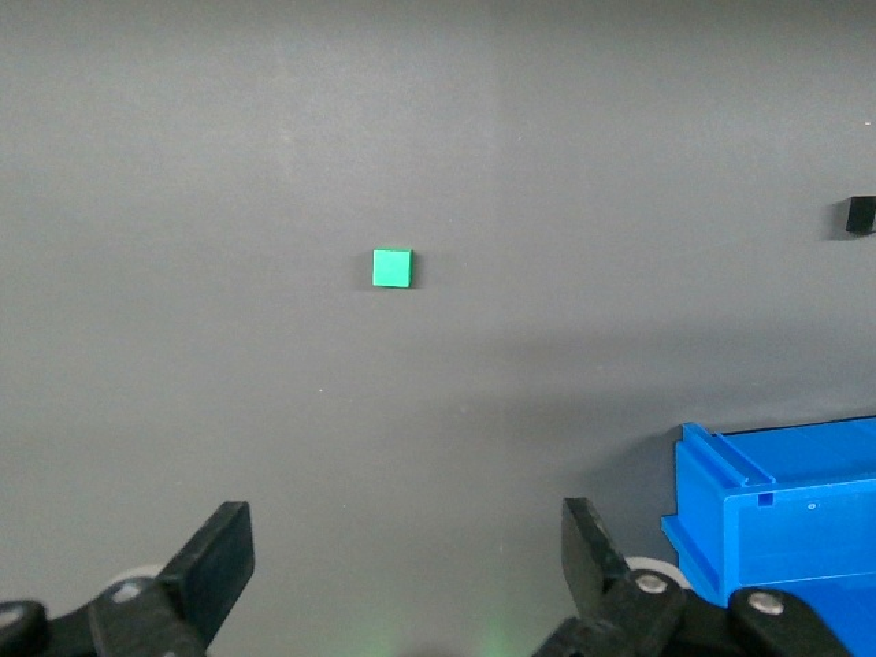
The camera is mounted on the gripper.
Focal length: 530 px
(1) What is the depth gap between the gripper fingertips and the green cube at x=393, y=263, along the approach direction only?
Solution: 370 millimetres
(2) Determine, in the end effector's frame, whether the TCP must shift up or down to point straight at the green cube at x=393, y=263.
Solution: up
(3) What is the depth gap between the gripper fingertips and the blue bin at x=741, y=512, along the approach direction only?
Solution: 279 millimetres
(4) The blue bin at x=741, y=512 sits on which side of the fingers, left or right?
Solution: right
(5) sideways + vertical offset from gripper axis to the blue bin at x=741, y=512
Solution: right by 266 millimetres; down by 116 millimetres
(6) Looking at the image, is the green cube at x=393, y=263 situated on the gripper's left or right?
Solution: left
